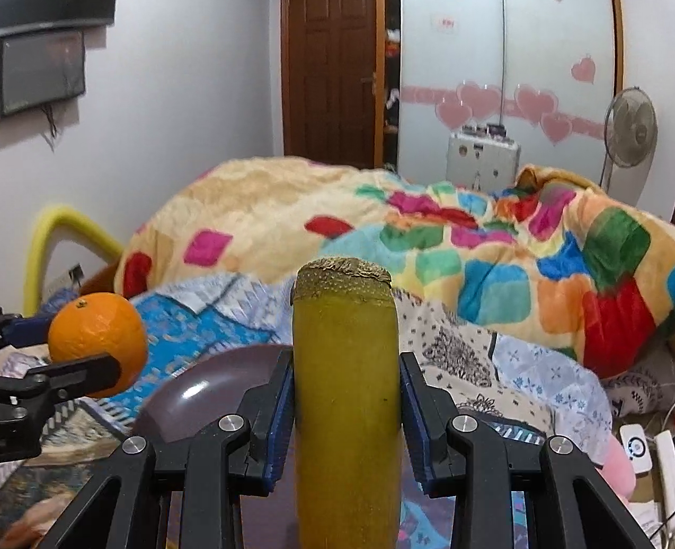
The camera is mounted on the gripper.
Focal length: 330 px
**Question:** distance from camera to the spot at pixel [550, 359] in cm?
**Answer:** 37.6

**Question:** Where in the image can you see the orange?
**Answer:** [96, 339]

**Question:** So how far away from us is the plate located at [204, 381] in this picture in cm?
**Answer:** 25.0

